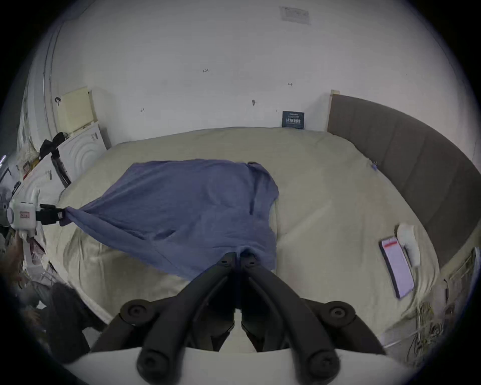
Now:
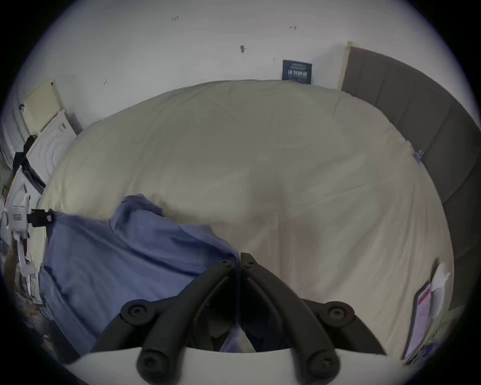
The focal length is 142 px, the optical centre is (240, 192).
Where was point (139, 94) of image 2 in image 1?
[171, 127]
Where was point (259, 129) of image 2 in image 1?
[264, 159]
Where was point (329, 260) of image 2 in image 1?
[298, 207]
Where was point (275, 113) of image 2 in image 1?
[273, 151]
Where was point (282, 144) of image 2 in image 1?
[276, 165]
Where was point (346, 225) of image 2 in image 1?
[307, 195]
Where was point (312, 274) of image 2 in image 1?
[289, 211]
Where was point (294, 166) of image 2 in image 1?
[281, 174]
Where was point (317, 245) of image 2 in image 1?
[291, 201]
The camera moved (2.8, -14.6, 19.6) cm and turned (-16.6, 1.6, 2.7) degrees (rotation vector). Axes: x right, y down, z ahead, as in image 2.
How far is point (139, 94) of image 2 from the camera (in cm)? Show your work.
Match in image 1: (171, 127)
Lens distortion: too large to triangulate
Depth by eye ≈ 63.7 cm
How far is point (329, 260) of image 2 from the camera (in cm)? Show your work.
Match in image 1: (298, 207)
Lens distortion: too large to triangulate
Depth by eye ≈ 13.3 cm
